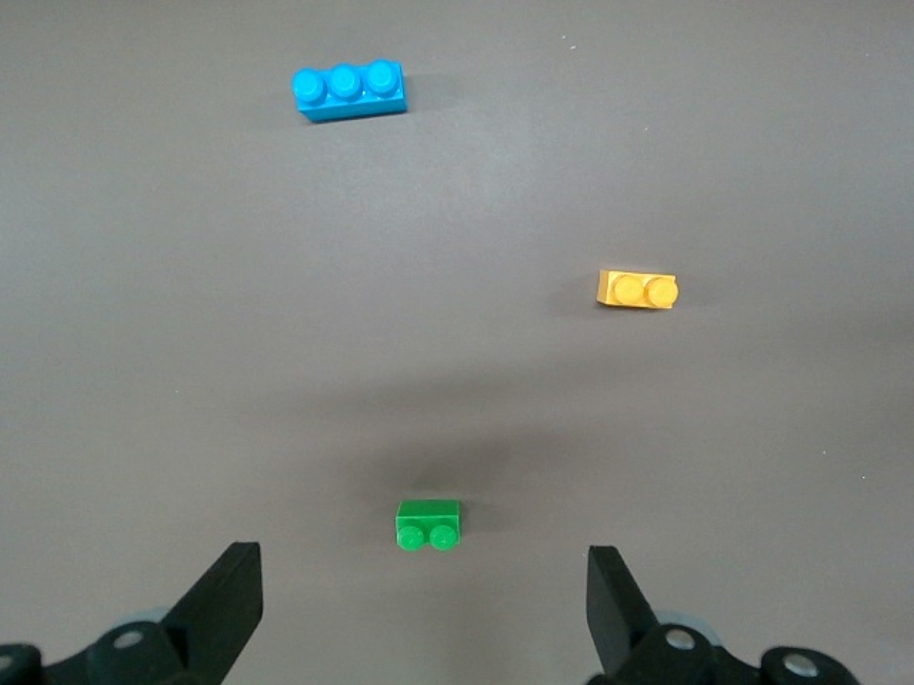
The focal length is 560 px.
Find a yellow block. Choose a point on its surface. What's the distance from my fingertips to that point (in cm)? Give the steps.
Where the fingertips would meet: pixel (426, 557), depth ≈ 16.4 cm
Yellow block: pixel (623, 288), depth ≈ 50.0 cm
Forward = object depth - fingertip depth = 50.0 - 16.4 = 33.6 cm
Right of the fingertips ≈ 15.7 cm
Down from the fingertips ≈ -11.6 cm
Total distance = sqrt(forward^2 + right^2 + down^2) = sqrt(33.6^2 + 15.7^2 + (-11.6)^2) = 38.9 cm
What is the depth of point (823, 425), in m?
0.576
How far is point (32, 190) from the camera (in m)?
0.527
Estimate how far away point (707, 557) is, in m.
0.601
